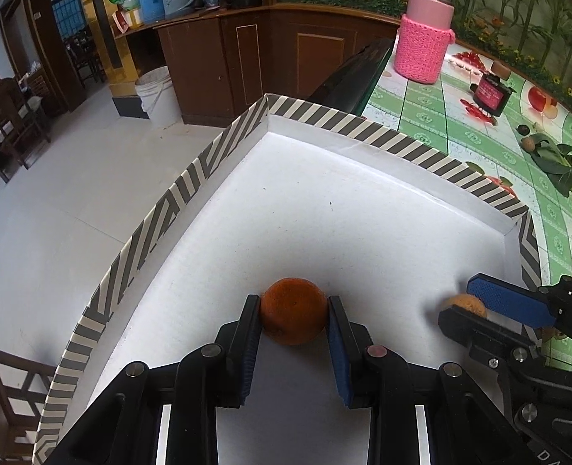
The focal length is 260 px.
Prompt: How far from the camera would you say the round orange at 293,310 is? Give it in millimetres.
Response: 104

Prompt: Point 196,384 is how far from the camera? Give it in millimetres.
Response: 60

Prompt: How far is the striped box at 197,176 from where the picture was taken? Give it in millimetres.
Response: 140

